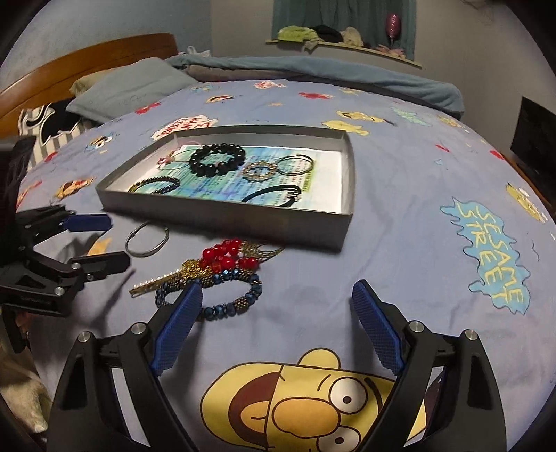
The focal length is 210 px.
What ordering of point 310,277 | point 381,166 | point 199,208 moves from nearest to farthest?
point 310,277, point 199,208, point 381,166

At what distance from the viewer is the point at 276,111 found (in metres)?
0.479

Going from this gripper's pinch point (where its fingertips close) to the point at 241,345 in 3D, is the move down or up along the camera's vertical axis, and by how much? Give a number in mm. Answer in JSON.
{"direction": "down", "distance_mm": 33}

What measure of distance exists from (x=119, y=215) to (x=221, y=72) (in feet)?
3.883

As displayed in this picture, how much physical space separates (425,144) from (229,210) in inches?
16.85

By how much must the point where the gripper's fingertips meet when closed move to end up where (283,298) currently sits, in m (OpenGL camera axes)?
(0.004, -0.008, -0.002)

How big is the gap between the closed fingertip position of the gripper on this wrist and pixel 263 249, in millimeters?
37

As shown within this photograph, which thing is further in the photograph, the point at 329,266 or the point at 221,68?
the point at 221,68

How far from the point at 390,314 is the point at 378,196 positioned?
158mm

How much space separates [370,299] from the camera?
0.094 metres

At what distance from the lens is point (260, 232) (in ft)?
0.533

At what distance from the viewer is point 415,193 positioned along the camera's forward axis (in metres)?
0.211

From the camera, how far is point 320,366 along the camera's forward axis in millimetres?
101

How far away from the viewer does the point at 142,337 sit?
0.063 metres

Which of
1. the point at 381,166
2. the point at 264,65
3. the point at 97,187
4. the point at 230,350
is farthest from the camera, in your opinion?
the point at 264,65

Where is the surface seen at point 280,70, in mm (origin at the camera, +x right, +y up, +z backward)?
(28, 849, -923)

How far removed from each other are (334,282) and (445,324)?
9.1cm

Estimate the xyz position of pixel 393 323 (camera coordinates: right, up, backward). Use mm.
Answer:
(49, -39, -72)

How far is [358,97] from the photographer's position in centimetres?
67.8

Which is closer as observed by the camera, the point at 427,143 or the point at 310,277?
the point at 310,277

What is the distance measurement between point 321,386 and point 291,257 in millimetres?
92

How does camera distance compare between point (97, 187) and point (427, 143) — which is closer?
point (97, 187)

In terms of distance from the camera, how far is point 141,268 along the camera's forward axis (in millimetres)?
154

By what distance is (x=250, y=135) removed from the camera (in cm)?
30.4

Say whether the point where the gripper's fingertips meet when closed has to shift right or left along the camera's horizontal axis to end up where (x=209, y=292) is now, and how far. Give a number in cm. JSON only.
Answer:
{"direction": "left", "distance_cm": 4.6}

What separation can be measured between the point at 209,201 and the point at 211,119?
1.320 ft

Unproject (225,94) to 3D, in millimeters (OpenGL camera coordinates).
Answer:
(-195, 521, -702)
